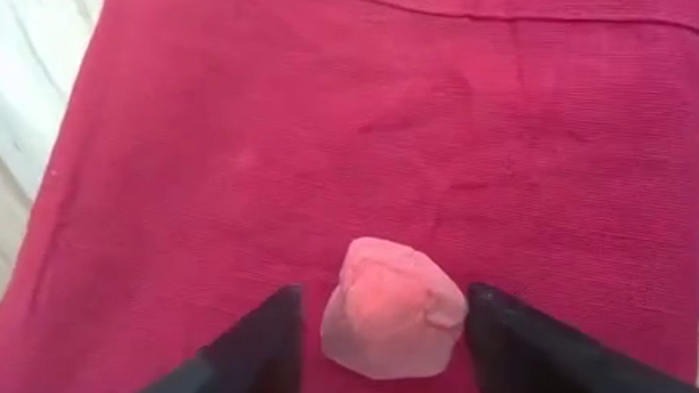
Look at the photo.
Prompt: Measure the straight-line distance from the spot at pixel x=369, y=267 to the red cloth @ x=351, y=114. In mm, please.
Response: Around 42 millimetres, point to point.

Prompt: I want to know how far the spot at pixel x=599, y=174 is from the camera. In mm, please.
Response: Its depth is about 113 millimetres.

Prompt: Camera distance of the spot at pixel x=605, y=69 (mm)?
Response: It's roughly 115 millimetres from the lens.

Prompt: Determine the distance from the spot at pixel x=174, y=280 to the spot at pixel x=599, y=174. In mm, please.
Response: I get 96 millimetres.

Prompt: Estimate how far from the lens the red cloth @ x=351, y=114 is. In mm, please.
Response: Approximately 126 millimetres.

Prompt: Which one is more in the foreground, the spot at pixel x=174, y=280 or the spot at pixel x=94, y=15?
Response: The spot at pixel x=174, y=280, I think.

